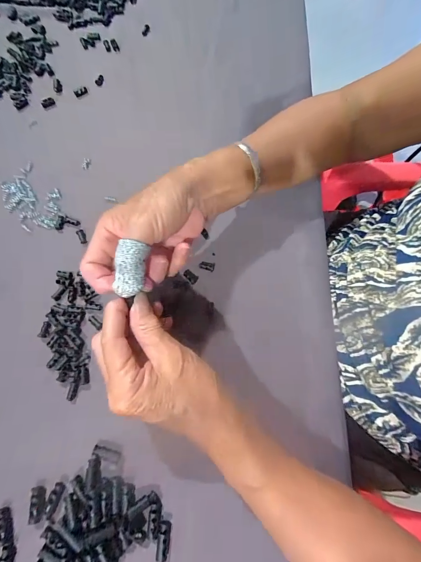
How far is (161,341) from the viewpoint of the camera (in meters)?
0.21

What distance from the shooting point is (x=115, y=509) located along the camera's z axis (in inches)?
9.58

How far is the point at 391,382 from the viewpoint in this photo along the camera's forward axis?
9.68 inches

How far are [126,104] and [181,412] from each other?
0.48 m

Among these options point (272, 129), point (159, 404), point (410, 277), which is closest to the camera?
point (159, 404)

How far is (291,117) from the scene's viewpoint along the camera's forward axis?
0.29 m

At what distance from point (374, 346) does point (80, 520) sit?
285mm

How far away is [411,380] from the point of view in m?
0.21

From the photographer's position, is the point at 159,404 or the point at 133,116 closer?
the point at 159,404

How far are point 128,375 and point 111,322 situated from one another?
0.04 m

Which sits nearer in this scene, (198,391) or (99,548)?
(198,391)

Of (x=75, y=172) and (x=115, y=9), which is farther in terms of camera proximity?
(x=75, y=172)

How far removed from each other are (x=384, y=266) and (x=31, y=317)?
0.71 m

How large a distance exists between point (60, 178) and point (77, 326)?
1.350 feet

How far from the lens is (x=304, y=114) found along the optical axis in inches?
11.51

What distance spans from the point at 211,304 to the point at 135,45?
428 mm

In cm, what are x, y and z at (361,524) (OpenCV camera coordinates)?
(10.9, 17.6, 21.6)

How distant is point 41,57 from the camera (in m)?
0.41

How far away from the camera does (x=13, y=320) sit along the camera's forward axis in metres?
0.65

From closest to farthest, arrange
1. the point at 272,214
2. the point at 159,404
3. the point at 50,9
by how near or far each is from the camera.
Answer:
1. the point at 159,404
2. the point at 272,214
3. the point at 50,9

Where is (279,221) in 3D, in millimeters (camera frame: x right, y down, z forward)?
(78, -68, 321)

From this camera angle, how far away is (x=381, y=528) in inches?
8.65

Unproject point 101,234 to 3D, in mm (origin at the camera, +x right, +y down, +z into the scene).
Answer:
(-92, -40, 235)
